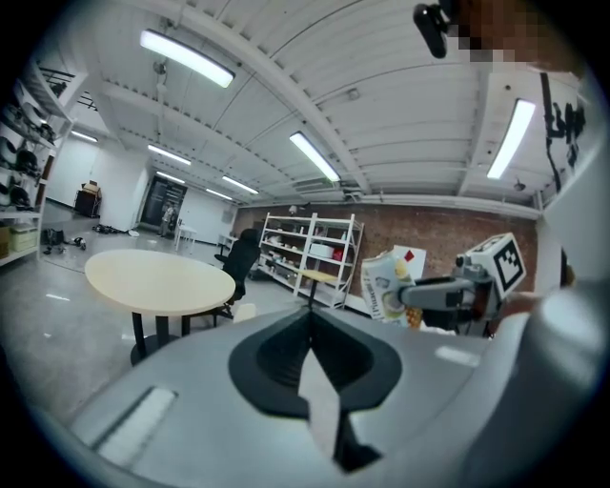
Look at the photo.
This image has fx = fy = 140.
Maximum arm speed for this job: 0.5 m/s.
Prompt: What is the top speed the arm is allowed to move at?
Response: The arm may move at up to 0.5 m/s.

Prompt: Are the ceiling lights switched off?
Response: No, the ceiling lights are on.

Prompt: What's the range from the camera to the spot at column 333, row 217?
Response: Estimated at 11.9 feet.

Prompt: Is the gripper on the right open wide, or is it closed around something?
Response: It is closed around a printed container.

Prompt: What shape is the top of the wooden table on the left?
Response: The tabletop is round.

Prompt: How much more distant from the viewpoint is the spot at column 211, row 321 than the can near column 387, row 286?
Response: The spot at column 211, row 321 sits 3.8 feet further back.

